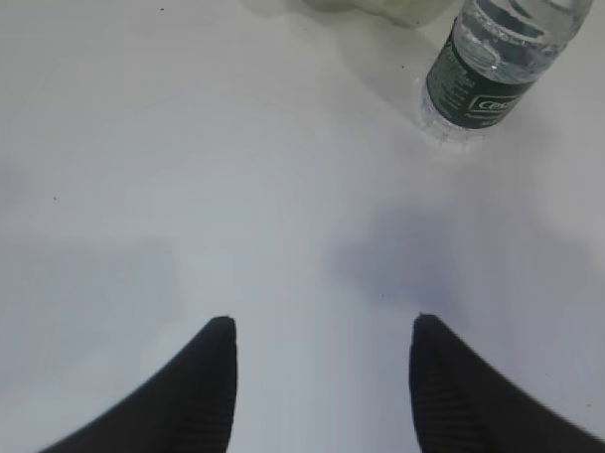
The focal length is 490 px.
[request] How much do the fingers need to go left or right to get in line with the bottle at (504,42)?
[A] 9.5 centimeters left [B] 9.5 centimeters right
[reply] B
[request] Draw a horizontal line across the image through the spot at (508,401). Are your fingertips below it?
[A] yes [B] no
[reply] B
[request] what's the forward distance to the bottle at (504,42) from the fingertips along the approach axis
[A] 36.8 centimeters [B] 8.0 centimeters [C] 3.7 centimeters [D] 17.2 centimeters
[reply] D
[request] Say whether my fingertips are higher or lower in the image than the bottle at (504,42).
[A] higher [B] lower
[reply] B
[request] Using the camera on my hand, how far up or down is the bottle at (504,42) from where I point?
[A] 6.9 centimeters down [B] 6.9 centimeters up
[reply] B
